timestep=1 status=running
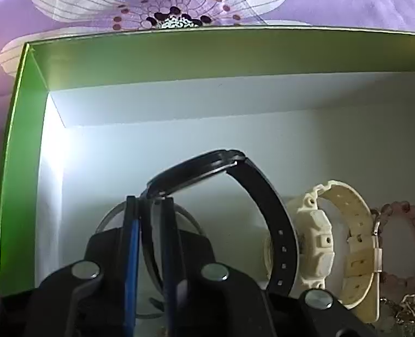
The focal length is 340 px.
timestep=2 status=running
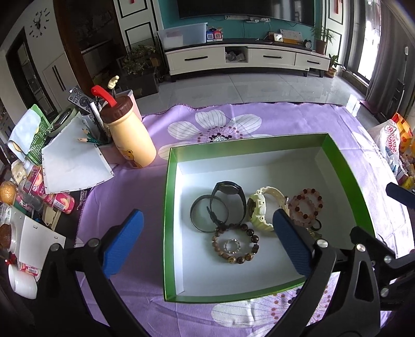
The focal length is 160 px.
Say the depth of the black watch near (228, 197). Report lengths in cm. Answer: 25.2
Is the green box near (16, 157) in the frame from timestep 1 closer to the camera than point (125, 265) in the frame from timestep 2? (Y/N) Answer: Y
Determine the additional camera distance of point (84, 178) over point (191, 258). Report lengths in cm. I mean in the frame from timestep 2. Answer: 3.6
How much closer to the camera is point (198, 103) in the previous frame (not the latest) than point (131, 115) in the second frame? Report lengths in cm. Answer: 5.9
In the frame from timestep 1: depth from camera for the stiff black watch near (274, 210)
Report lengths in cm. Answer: 13.2
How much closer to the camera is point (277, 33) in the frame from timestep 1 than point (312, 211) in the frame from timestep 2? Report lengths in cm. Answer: 7.2
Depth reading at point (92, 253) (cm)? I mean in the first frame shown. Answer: 9.1
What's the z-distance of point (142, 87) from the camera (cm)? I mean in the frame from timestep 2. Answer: 139.3
